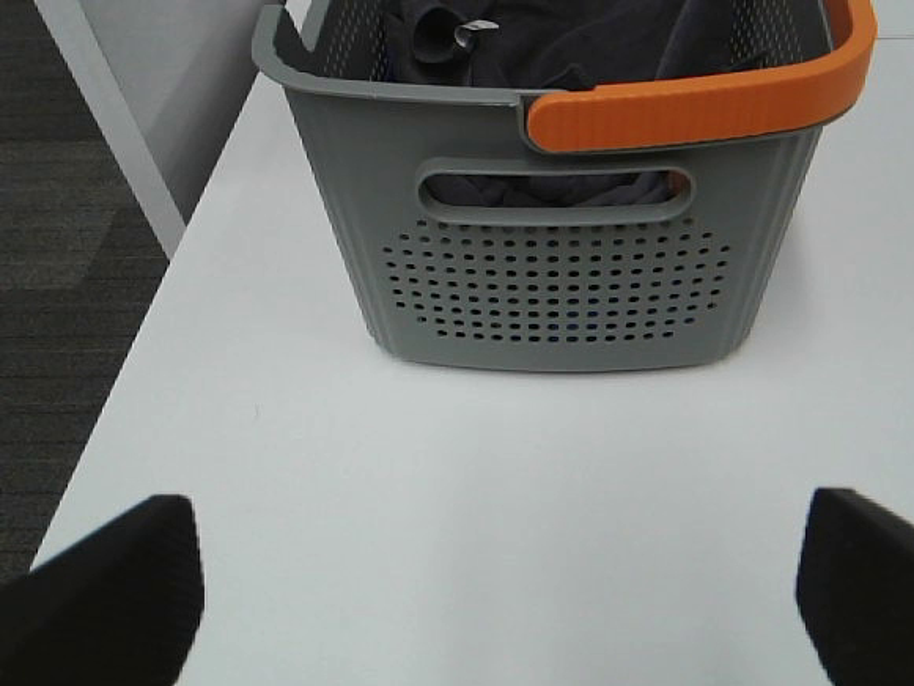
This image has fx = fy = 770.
Tell me which way, left or right, the TCP should go for the grey basket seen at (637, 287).
=> Right.
How much farther forward along the gripper's pointing direction is the grey basket than the fingertips?
=> About 27.0 centimeters.
